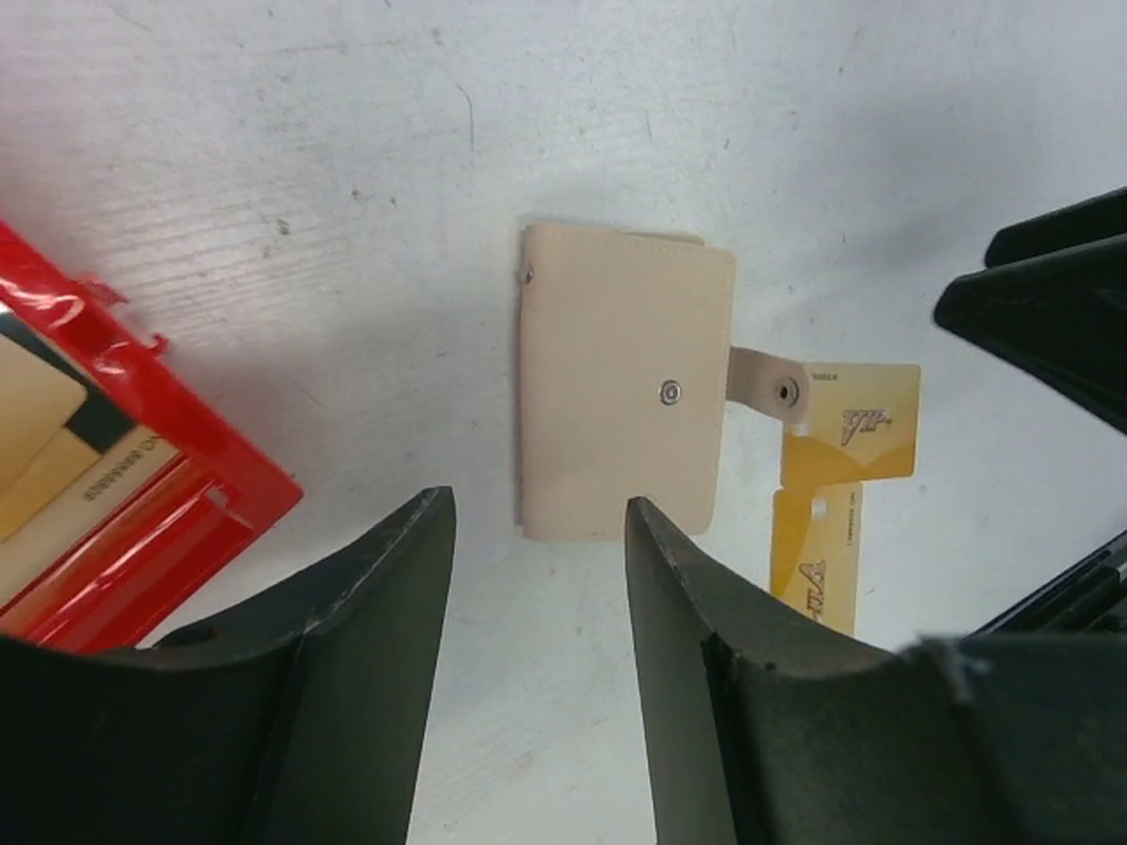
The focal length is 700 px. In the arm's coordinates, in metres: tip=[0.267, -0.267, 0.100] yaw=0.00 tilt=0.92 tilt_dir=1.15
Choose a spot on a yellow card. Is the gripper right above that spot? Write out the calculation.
Yellow card: at (854, 435)
Spot straight below the gripper: (424, 466)
Gap right in the picture ≈ 0.198 m
Gap up in the picture ≈ 0.004 m
Picture right, in the arm's axes = (cos(yaw), sin(yaw)) = (cos(0.00), sin(0.00)) = (1.000, 0.000)
Picture up, in the arm's axes = (-sin(yaw), cos(yaw)) = (0.000, 1.000)
Move = gap right * picture right + gap up * picture up = 0.198 * (1.000, 0.000) + 0.004 * (0.000, 1.000) = (0.198, 0.004) m
Target = tip + move = (0.267, -0.267) + (0.198, 0.004) = (0.465, -0.263) m
Length of the move = sqrt(0.198^2 + 0.004^2) = 0.198 m
Lined up (within 0.02 m)? 0.198 >= 0.02, so no
